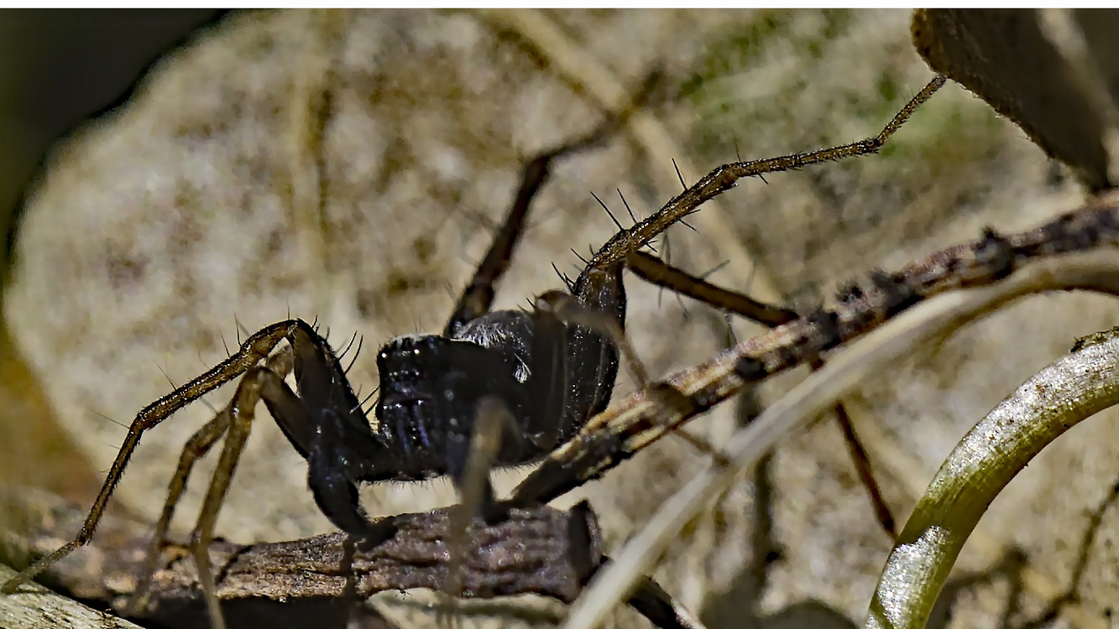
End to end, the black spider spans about 2 centimetres.
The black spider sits 3 centimetres from the camera.
